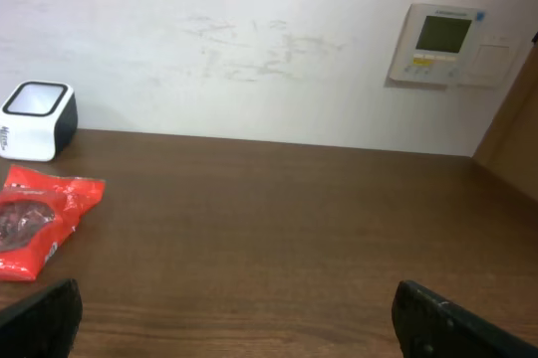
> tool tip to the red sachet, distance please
301 mm.
